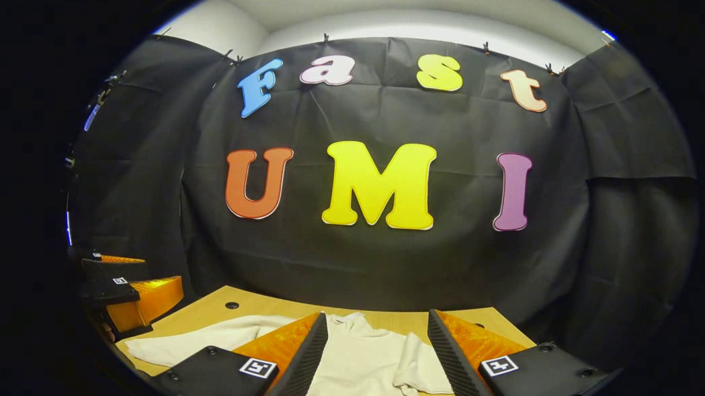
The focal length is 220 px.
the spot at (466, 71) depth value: 30.2 in.
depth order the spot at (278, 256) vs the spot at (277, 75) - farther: The spot at (277, 75).
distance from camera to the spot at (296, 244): 29.0 in.
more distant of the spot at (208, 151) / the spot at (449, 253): The spot at (208, 151).
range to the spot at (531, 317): 20.8 in.
